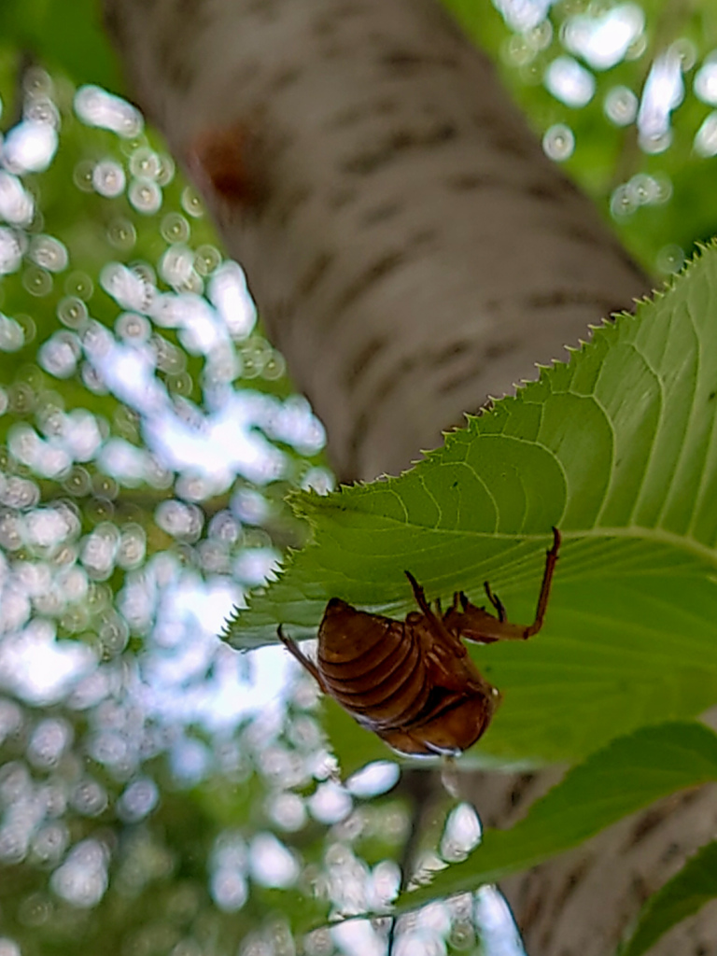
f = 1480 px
Along the camera's viewing axis, the cicada shell is 6.9 in out.
The distance from the surface at (x=388, y=212) to the cicada shell at (x=416, y=667) is 3.6 in.
The surface at (x=411, y=707) is at a depth of 7.0 in.
The camera is separated from the surface at (x=416, y=730) by 7.2 in.
The straight-line distance between the surface at (x=411, y=707) and the surface at (x=416, y=730) is 0.3 in.
The estimated depth of the surface at (x=504, y=358) from the camera is 8.2 in.
The camera depth at the surface at (x=388, y=212) is 9.4 in.
